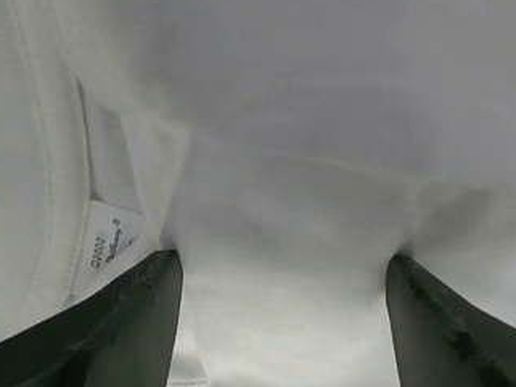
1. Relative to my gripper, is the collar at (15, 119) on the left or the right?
Confirmed: left.
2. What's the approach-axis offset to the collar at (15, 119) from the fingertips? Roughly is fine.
The collar at (15, 119) is 2 centimetres ahead.
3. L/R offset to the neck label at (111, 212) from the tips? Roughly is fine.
4 centimetres left, approximately.
